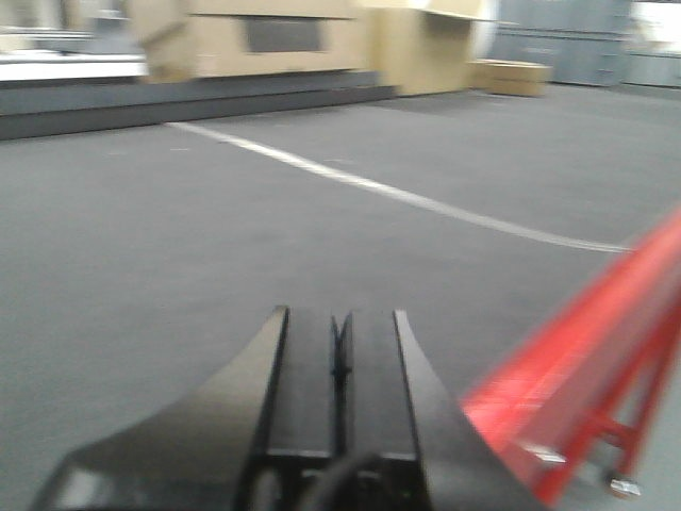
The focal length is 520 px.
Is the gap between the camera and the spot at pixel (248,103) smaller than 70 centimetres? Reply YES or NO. NO
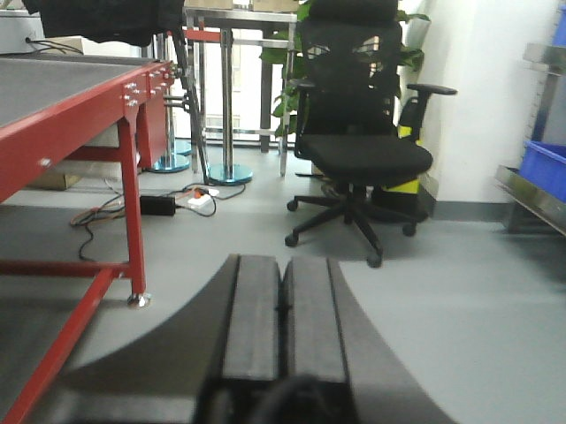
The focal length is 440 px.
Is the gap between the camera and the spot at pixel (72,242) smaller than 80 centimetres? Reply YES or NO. NO
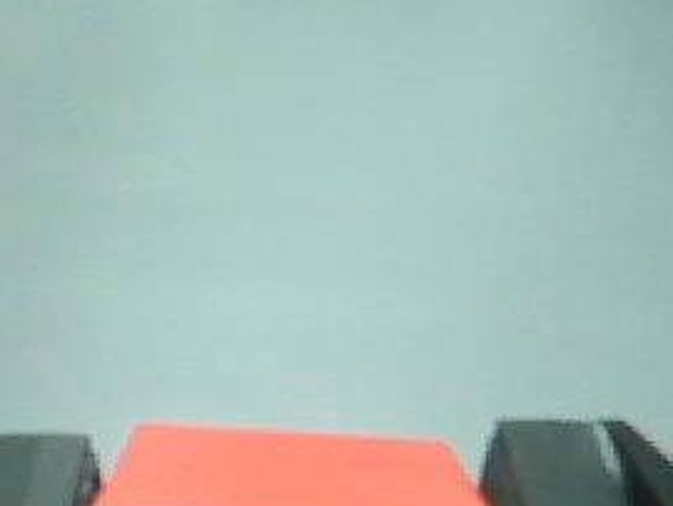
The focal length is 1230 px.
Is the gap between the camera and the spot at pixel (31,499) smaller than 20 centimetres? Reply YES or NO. YES
